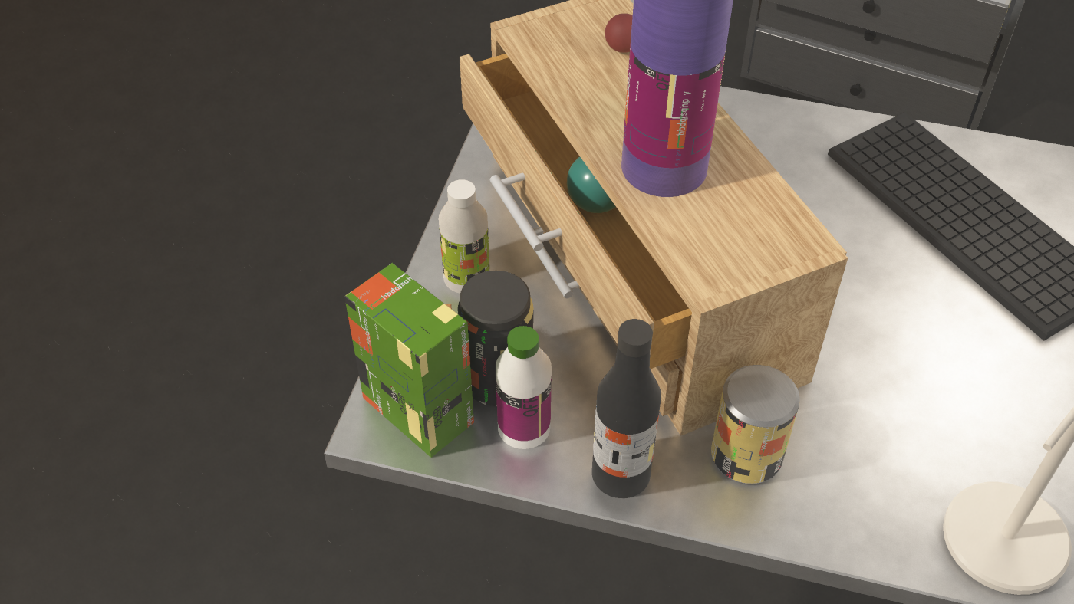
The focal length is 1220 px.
**Question:** Tell me how far it is between the can at pixel (754, 423) and the jar at pixel (492, 324). Answer in a sentence.
**Answer:** The distance is about 0.3 meters.

**Question:** The ball at pixel (619, 32) or the can at pixel (754, 423), which one's closer? Tell me briefly.
**Answer:** Going with the can.

**Question:** From the ball at pixel (619, 32), how far is the bottle at pixel (627, 416)? Tell me briefly.
**Answer:** Estimated: 0.5 meters.

**Question:** I'm trying to tell which is farther from the camera, pixel (193, 290) or the bottle at pixel (627, 416). Tell me briefly.
**Answer:** Pixel (193, 290), I'd say.

**Question:** Length of the straight line joining pixel (283, 519) and pixel (917, 227)? Tell me briefly.
**Answer:** About 1.3 meters apart.

**Question:** Which is further into the scene, pixel (283, 519) or the jar at pixel (492, 324)? Answer in a sentence.
**Answer:** It's pixel (283, 519).

